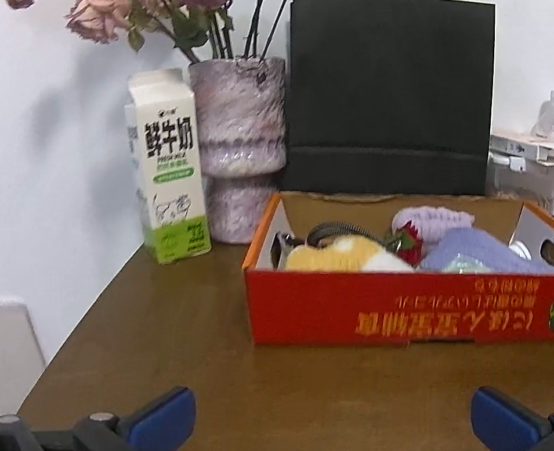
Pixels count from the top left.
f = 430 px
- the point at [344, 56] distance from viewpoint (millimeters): 494
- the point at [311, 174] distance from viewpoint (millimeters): 538
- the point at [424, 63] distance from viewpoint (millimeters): 482
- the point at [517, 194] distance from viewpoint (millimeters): 527
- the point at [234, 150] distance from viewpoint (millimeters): 522
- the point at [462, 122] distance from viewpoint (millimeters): 496
